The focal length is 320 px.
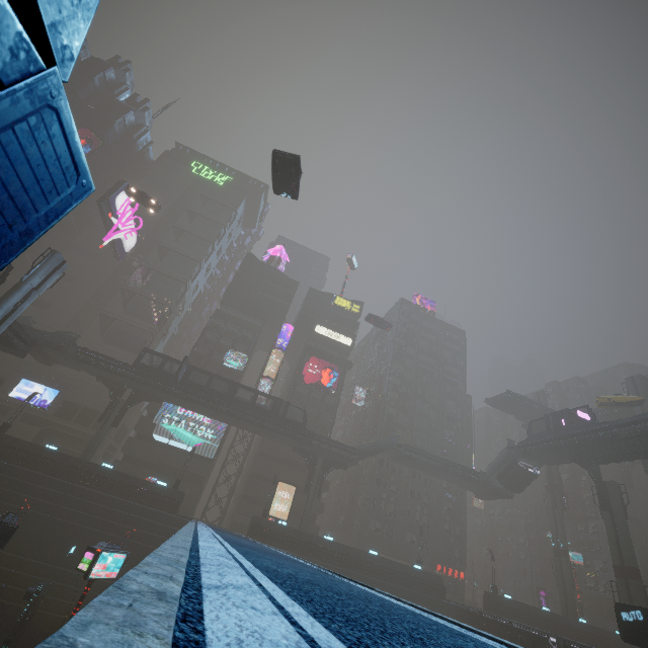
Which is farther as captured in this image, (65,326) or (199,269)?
(199,269)

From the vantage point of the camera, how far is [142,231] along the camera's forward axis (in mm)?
65125

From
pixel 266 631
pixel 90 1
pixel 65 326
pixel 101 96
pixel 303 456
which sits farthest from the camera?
pixel 101 96

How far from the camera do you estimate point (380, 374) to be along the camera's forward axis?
2539 inches

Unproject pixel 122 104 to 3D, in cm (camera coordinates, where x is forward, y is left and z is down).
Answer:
(7431, 4633, -5028)

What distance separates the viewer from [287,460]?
164 ft

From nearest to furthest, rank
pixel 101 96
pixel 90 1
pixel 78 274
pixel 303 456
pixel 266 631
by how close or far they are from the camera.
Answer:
1. pixel 90 1
2. pixel 266 631
3. pixel 303 456
4. pixel 78 274
5. pixel 101 96

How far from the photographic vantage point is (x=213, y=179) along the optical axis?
78625 millimetres

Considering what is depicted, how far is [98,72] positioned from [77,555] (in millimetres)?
99526

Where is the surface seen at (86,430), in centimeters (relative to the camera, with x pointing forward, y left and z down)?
(4609, 3378, 1520)

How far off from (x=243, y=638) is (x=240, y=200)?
85.2 metres

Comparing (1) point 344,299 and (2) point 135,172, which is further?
(2) point 135,172

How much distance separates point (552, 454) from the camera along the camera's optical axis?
3941cm

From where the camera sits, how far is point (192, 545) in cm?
466

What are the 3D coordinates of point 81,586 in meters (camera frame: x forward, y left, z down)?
(28.11, 21.04, 22.79)

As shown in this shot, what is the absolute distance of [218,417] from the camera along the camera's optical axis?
42.0m

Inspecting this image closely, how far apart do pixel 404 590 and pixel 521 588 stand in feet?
185

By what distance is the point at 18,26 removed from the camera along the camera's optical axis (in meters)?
0.75

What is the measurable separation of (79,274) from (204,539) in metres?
65.6

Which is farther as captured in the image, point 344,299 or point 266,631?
point 344,299

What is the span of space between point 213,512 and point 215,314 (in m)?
53.5

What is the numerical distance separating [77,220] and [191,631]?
86519mm

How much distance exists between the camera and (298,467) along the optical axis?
4997cm
